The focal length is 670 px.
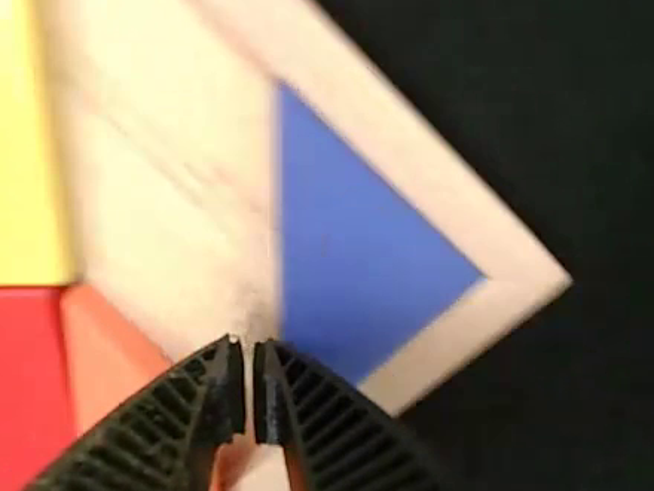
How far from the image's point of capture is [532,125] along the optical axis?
0.352 feet

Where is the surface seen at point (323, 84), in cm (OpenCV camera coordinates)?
(-0.1, -2.4, 10.0)

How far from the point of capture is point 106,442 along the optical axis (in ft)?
0.314

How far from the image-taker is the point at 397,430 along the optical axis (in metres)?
0.100

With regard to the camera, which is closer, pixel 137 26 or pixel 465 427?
pixel 137 26

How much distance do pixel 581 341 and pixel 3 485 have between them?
0.372 feet

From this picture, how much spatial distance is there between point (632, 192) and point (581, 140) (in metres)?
0.013

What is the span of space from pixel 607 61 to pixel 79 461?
97mm

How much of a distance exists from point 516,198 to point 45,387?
0.089 m

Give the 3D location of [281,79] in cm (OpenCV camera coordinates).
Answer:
(-0.7, -2.4, 10.0)

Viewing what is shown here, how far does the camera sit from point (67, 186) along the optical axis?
110 mm

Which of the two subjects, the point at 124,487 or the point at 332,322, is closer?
the point at 124,487

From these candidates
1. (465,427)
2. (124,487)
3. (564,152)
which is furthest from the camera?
(465,427)

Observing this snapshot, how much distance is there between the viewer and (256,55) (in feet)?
0.329

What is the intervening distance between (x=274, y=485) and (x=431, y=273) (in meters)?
0.056

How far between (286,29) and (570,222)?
2.21 inches

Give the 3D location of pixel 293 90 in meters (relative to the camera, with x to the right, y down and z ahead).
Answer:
(-0.005, -0.023, 0.101)

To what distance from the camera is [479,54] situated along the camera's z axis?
0.103m

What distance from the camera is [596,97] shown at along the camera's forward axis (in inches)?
4.17

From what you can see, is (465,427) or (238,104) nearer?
(238,104)

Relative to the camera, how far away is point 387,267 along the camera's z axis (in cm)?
11.1

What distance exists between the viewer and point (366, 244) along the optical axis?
0.109 m

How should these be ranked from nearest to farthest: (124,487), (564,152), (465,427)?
(124,487) < (564,152) < (465,427)
